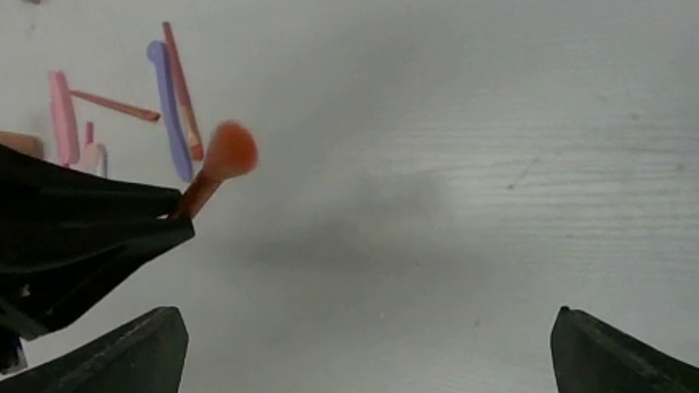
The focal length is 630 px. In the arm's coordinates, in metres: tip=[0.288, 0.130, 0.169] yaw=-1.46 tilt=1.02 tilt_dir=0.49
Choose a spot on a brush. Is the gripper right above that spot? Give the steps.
Brush: pixel (230, 151)
Where the gripper would land: (558, 293)
Error right in the picture ≈ -0.114 m
Error up in the picture ≈ 0.062 m
Picture right, in the arm's axes = (cos(yaw), sin(yaw)) = (cos(-1.46), sin(-1.46)) = (0.111, -0.994)
Picture up, in the arm's axes = (-sin(yaw), cos(yaw)) = (0.994, 0.111)
Move = error right · picture right + error up · picture up = -0.114 · (0.111, -0.994) + 0.062 · (0.994, 0.111) = (0.049, 0.120) m
Goal = tip + move = (0.288, 0.130) + (0.049, 0.120) = (0.337, 0.250) m
Length of the move = √(0.049² + 0.120²) = 0.130 m
Lined up (within 0.02 m)? 0.130 ≥ 0.02, so no
